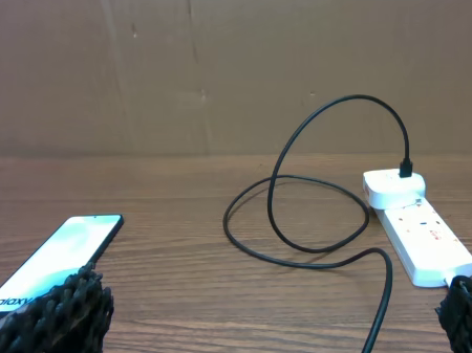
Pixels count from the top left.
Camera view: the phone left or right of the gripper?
left

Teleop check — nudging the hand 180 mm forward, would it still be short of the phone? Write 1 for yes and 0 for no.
1

